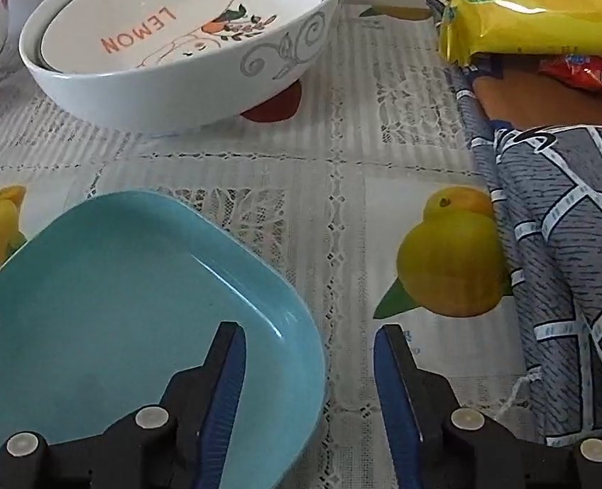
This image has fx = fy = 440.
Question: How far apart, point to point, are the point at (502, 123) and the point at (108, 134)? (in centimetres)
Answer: 22.8 cm

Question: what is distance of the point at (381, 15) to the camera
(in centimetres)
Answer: 30.2 cm

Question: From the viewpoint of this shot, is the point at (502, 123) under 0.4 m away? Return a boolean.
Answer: true

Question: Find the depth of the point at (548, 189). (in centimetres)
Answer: 14.7 cm

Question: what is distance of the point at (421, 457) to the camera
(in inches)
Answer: 2.8 in

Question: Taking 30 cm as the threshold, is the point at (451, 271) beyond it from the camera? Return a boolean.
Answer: false

